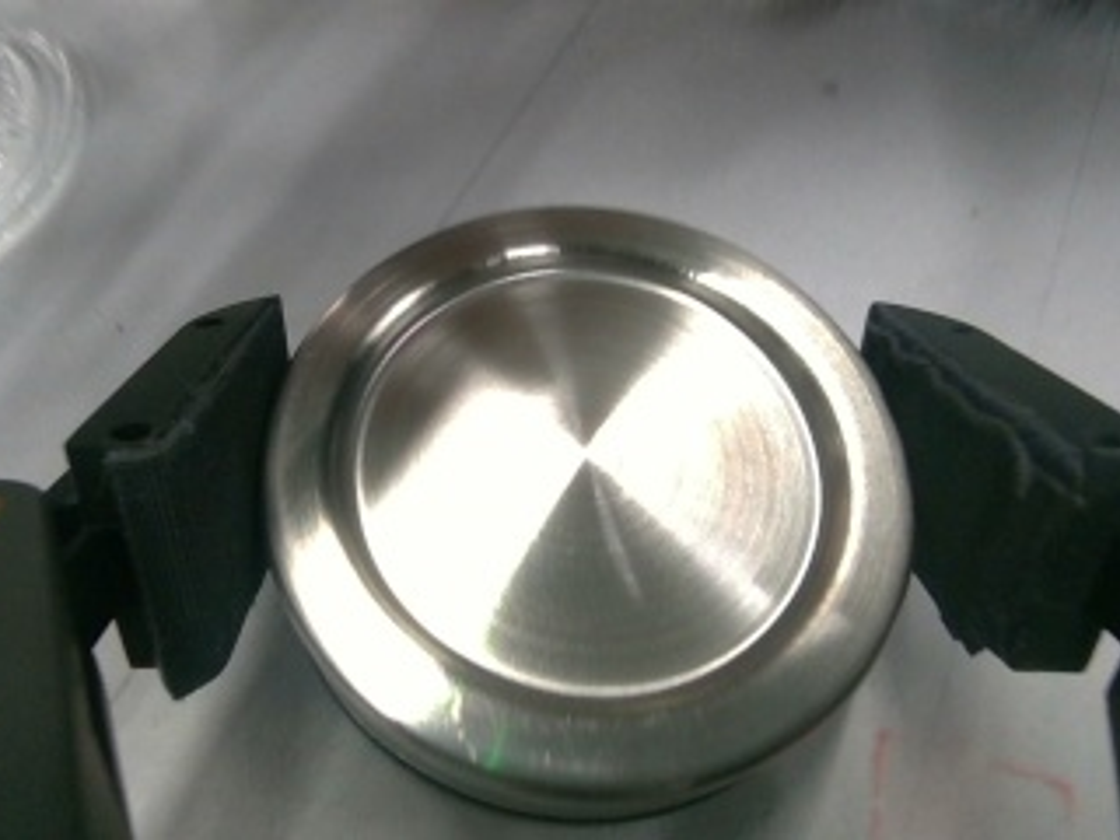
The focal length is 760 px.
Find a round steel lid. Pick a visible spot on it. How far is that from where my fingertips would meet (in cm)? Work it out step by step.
Where the fingertips would meet: pixel (558, 387), depth ≈ 10.8 cm
Round steel lid: pixel (589, 516), depth ≈ 7.8 cm
Forward = object depth - fingertip depth = 7.8 - 10.8 = -3.0 cm
Right of the fingertips ≈ 0.2 cm
Down from the fingertips ≈ 1.4 cm
Straight-line distance = √(forward² + right² + down²) = √((-3.0)² + 0.2² + 1.4²) = 3.3 cm
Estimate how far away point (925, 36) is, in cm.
14.2
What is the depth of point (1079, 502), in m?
0.067
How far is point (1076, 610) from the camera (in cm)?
7.2
